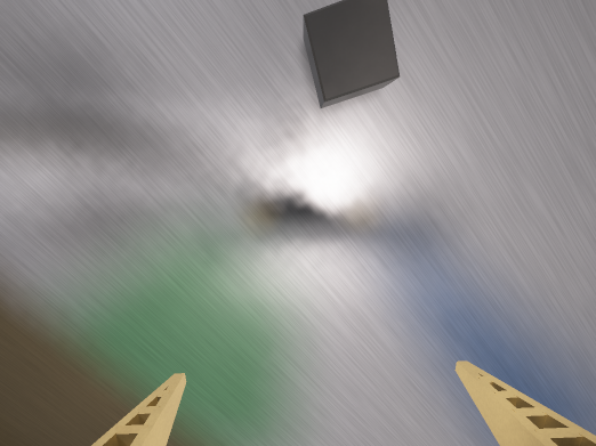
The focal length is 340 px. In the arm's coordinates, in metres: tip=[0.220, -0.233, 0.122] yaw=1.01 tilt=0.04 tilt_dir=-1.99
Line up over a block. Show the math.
Block: pixel (349, 48)
Spot straight below the gripper: (311, 265)
Offset right in the picture ≈ 0.019 m
Offset up in the picture ≈ 0.125 m
Picture right, in the arm's axes = (cos(yaw), sin(yaw)) = (cos(1.01), sin(1.01)) = (0.532, 0.847)
Picture up, in the arm's axes = (-sin(yaw), cos(yaw)) = (-0.847, 0.532)
Move = offset right × picture right + offset up × picture up = 0.019 × (0.532, 0.847) + 0.125 × (-0.847, 0.532) = (-0.096, 0.083) m
New position = tip + move = (0.220, -0.233) + (-0.096, 0.083) = (0.124, -0.150) m
Length of the move = √((-0.096)² + 0.083²) = 0.127 m
Lined up to begin with (within 0.02 m)? 0.127 ≥ 0.02, so no
